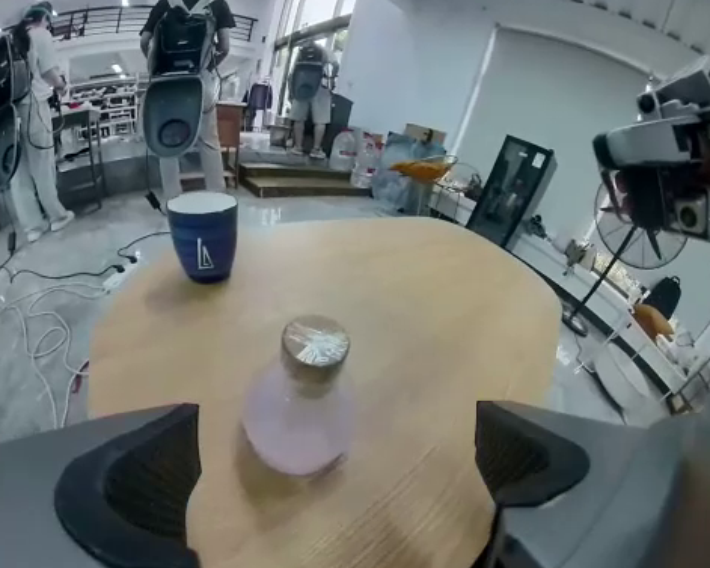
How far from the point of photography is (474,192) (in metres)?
2.550

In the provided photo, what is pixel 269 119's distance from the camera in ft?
19.552

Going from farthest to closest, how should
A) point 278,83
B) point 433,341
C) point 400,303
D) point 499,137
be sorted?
point 278,83, point 499,137, point 400,303, point 433,341

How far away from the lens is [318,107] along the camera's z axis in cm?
245.5

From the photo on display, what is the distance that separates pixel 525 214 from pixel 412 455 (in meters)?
2.183

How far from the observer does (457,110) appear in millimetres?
2371

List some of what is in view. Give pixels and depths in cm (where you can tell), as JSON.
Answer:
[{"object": "small container", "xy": [300, 404]}, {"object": "dark blue cup", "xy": [204, 234], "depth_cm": 20.5}, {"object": "round wooden table", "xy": [433, 299], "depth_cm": 35.0}, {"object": "tripod", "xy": [602, 277]}]

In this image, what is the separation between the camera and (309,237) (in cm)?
41.4

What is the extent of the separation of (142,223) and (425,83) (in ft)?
11.971

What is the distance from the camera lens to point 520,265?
67.8 cm

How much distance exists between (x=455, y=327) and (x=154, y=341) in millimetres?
363

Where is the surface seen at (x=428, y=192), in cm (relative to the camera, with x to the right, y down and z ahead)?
(88.7, -110.2, 256.3)

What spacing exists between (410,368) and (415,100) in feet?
12.271

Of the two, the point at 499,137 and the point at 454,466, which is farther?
the point at 499,137

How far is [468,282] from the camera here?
435 mm

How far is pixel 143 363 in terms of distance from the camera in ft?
0.493

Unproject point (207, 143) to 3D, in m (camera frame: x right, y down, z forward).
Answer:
(-1.018, -0.988, 1.263)

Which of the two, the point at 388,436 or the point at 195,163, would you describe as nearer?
the point at 388,436
